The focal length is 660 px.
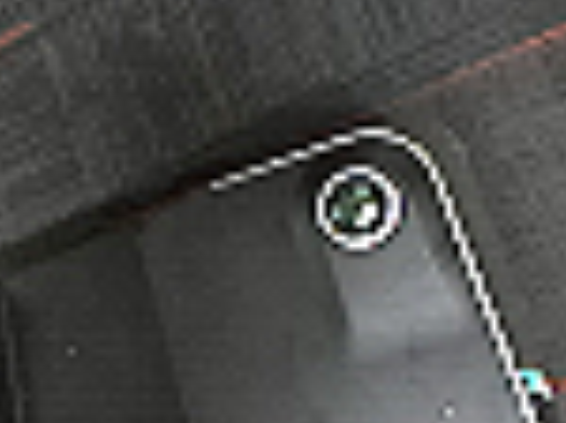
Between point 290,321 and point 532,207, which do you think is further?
point 532,207

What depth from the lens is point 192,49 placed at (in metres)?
0.800

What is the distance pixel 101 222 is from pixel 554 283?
51.5 centimetres

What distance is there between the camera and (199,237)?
51.1 centimetres

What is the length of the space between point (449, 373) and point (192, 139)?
0.455 meters

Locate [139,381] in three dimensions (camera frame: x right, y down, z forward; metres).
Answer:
(-0.122, 0.145, 0.542)

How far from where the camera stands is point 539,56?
0.720 m

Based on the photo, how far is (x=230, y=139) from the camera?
78.9 cm

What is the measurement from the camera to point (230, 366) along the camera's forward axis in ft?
1.606

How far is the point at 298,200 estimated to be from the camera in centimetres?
49.3

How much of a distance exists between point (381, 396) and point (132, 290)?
23.3 cm

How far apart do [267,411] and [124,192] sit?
0.426 m

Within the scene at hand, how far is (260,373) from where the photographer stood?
0.482m

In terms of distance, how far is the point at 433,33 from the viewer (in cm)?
74.1

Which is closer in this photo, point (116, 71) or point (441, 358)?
point (441, 358)

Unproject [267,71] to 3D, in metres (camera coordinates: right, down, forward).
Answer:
(-0.021, -0.158, 0.780)

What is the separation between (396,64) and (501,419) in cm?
42.4

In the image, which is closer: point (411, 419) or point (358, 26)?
point (411, 419)

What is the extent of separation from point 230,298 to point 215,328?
2.6cm

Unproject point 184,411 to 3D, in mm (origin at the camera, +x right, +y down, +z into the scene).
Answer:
(-80, 163, 522)

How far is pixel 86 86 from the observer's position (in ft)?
2.728
